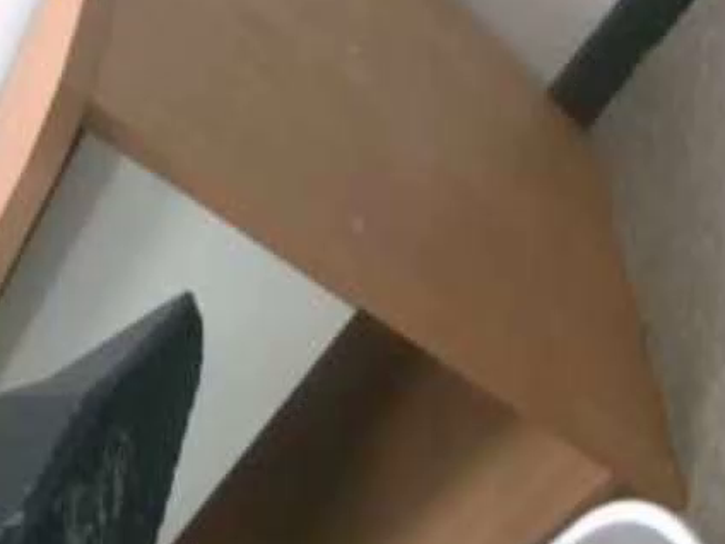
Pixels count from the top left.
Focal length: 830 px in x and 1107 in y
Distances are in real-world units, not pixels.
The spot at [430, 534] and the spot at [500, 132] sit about 26 cm from each other.
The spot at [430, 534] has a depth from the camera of 69 cm.
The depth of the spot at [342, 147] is 49 cm.
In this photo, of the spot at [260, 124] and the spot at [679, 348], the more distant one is the spot at [679, 348].
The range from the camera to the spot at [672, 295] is 63 cm.
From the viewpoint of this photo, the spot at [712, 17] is 69 cm away.
